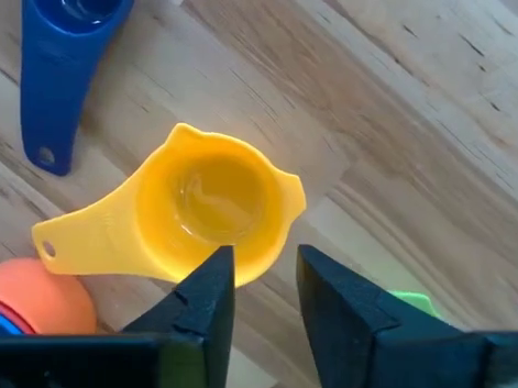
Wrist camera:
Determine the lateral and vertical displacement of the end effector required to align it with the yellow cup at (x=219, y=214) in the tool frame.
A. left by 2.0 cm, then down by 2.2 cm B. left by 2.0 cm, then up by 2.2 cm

A

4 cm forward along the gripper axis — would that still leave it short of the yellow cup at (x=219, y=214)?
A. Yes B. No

A

